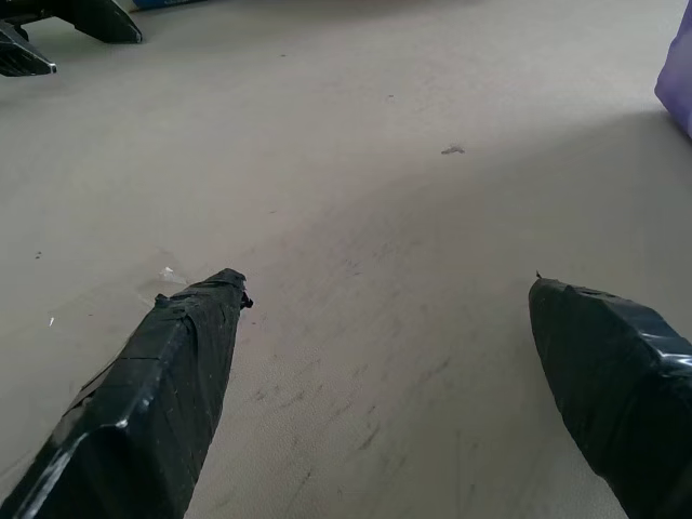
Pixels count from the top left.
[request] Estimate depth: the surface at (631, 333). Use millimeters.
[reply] 67 millimeters
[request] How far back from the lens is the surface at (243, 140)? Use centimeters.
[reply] 18.8 centimeters
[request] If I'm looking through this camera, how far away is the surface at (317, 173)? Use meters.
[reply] 0.165 meters
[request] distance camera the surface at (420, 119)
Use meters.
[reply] 0.186 meters
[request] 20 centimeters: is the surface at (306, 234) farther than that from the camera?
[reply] no
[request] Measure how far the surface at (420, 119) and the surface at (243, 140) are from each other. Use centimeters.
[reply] 7.8 centimeters
